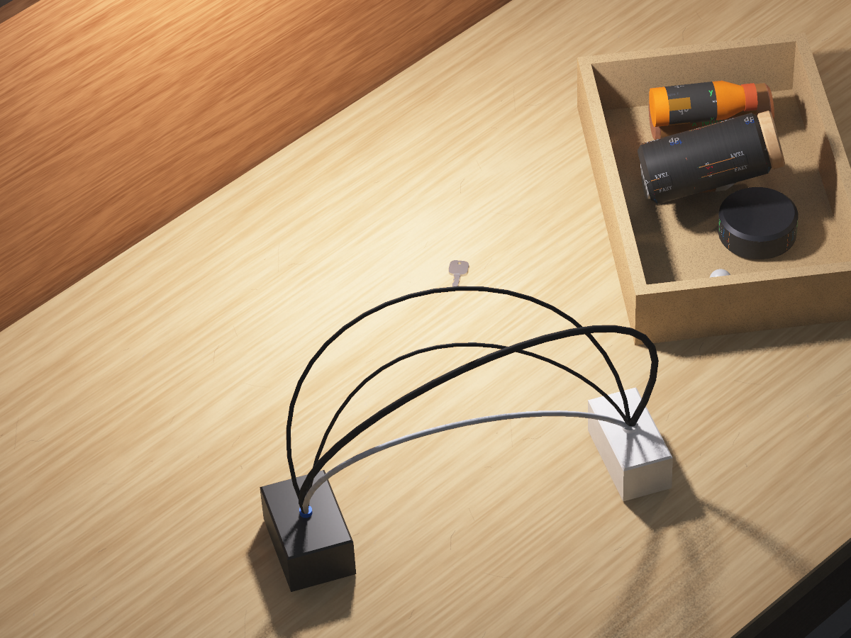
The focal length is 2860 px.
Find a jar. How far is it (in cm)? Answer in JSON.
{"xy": [710, 157], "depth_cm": 304.1}
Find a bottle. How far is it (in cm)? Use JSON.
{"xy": [700, 102], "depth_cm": 313.9}
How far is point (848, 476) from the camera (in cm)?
286.8
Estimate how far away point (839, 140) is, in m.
3.10
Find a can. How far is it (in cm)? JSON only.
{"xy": [757, 222], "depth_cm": 307.1}
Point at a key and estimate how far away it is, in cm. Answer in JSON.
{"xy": [458, 270], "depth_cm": 308.7}
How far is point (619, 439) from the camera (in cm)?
284.8
